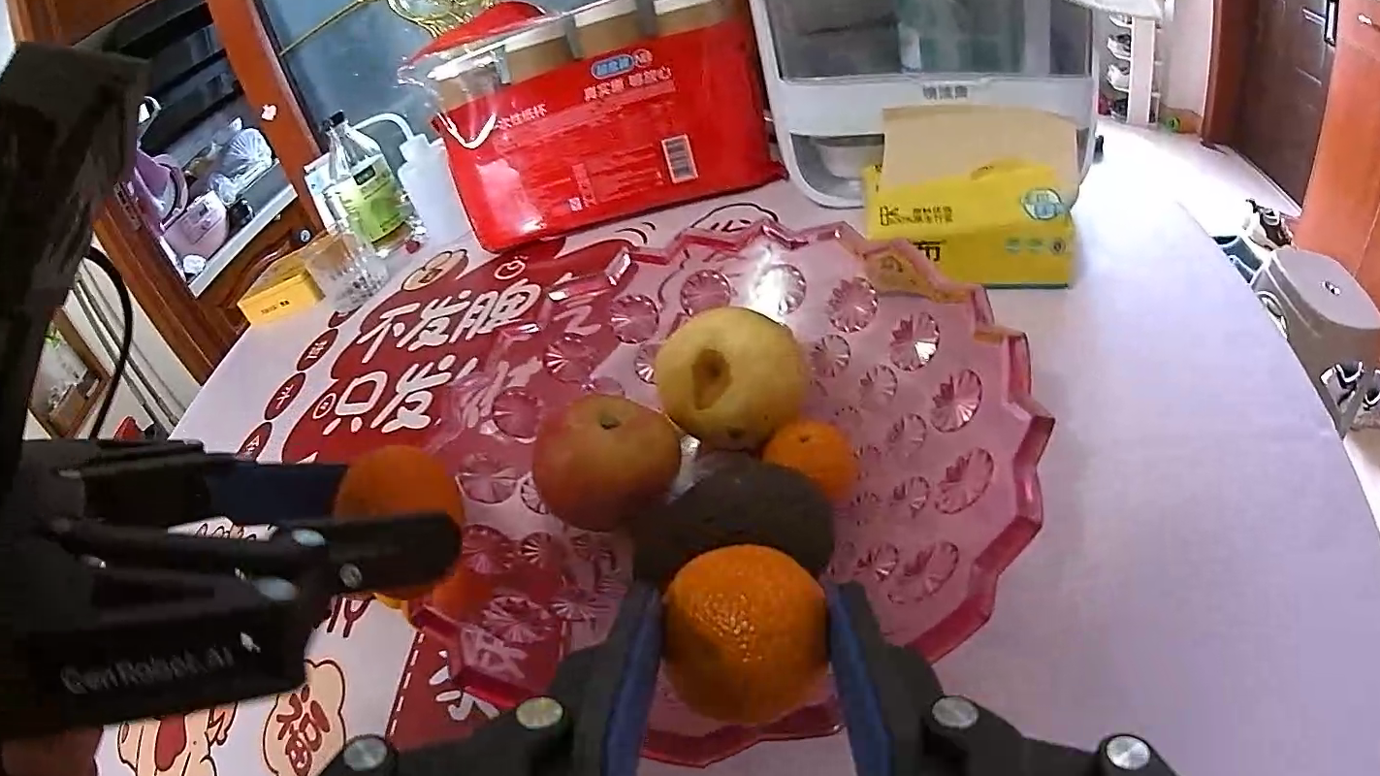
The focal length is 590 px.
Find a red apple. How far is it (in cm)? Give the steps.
Pixel: (604, 458)
Endpoints: (543, 500), (664, 416)
Size in pixels = √((664 − 543)² + (500 − 416)²) = 147 px
True size ≈ 6.5 cm
Distance = focal length × true size ÷ size in pixels = 590 × 6.5 ÷ 147 = 26.1 cm
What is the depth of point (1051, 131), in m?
0.306
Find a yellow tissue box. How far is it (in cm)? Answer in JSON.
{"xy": [992, 226], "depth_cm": 31.4}
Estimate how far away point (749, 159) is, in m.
0.476
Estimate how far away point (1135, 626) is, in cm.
20.3
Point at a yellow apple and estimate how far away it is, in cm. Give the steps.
Pixel: (733, 371)
Endpoints: (687, 321), (774, 430)
Size in pixels = √((774 − 687)² + (430 − 321)²) = 139 px
True size ≈ 6.5 cm
Distance = focal length × true size ÷ size in pixels = 590 × 6.5 ÷ 139 = 27.6 cm
